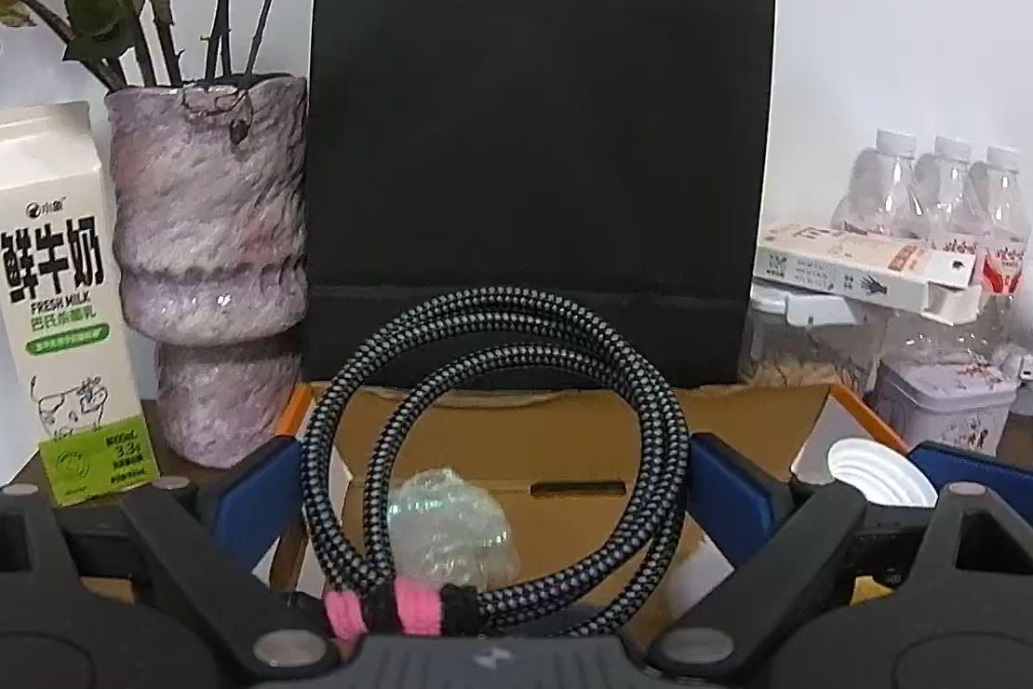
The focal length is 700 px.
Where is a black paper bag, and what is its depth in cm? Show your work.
Position in the image: (542, 157)
Opposite edges: (308, 149), (764, 171)
Size in pixels = √((764 − 308)² + (171 − 149)²) = 457 px
Real size ≈ 24.9 cm
Distance = focal length × real size ÷ size in pixels = 700 × 24.9 ÷ 457 = 38.1 cm
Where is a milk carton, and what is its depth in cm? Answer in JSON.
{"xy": [62, 306], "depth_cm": 33.0}
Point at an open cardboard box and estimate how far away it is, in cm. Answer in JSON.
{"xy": [593, 446], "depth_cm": 40.1}
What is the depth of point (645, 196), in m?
0.370
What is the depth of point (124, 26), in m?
0.330
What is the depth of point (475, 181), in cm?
36.9
